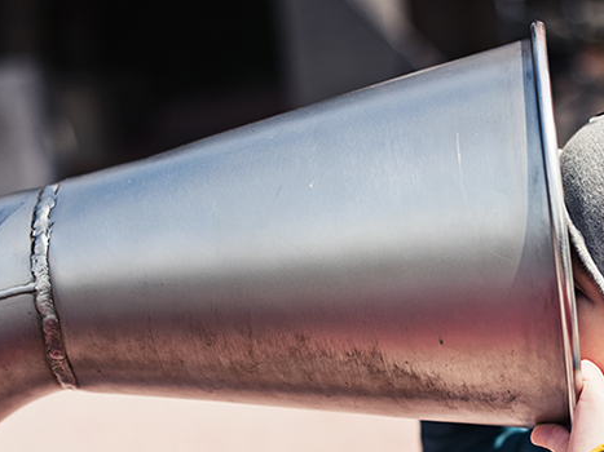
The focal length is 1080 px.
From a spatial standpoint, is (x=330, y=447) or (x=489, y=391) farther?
(x=330, y=447)

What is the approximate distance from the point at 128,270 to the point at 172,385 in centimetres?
13

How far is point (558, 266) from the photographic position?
92cm

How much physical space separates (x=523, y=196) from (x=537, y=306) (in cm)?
10

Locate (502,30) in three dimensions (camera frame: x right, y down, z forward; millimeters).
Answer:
(1070, -1047, 5681)

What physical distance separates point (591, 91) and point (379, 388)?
186 inches

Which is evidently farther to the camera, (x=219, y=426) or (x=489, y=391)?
(x=219, y=426)

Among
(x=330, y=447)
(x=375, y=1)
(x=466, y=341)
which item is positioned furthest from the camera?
(x=375, y=1)

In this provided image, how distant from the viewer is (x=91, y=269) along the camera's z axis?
1.04m

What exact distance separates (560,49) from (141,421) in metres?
5.44

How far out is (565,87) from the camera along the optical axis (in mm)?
6690

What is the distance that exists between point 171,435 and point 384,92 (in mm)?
2619

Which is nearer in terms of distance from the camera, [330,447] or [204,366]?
[204,366]

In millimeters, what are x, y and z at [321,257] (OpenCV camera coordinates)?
(18, 29, 980)

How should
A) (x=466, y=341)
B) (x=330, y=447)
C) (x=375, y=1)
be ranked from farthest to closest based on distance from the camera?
(x=375, y=1) > (x=330, y=447) > (x=466, y=341)

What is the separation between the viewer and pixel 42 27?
1125 centimetres

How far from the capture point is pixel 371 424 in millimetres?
3504

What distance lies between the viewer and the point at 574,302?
0.96m

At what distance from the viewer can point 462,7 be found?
301 inches

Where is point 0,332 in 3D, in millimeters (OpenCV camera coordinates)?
(-287, 102, 1060)

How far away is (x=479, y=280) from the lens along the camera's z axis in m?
0.94

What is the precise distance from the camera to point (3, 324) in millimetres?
1057

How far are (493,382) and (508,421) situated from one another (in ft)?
0.25
